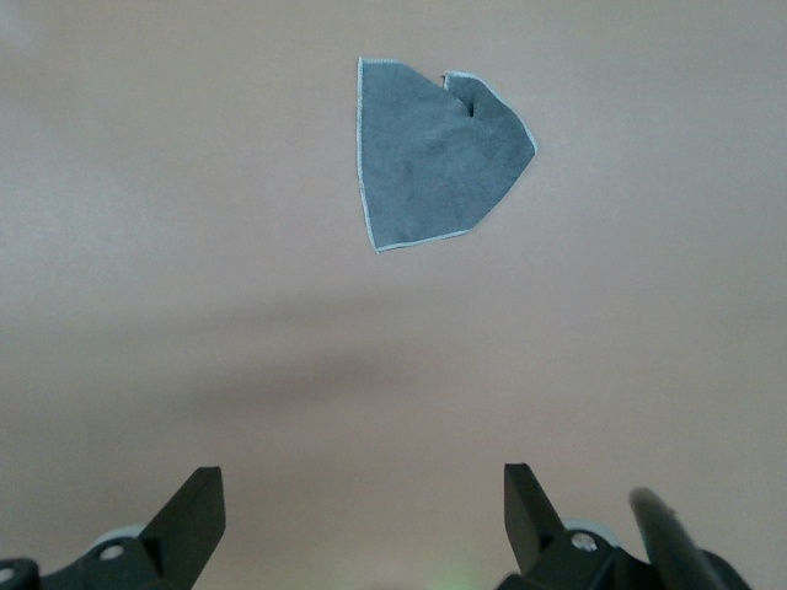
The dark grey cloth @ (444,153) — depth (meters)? 0.604 m
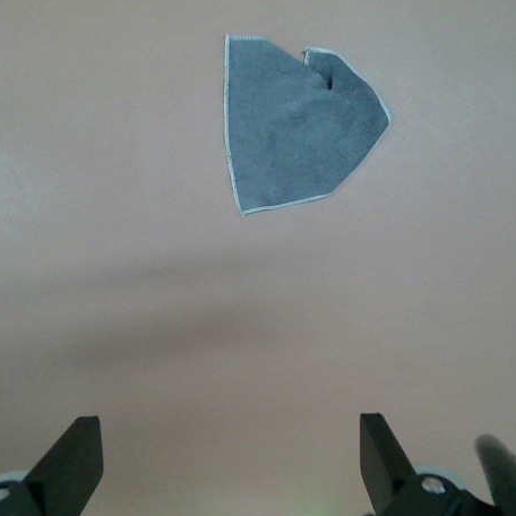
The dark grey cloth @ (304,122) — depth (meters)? 0.601 m
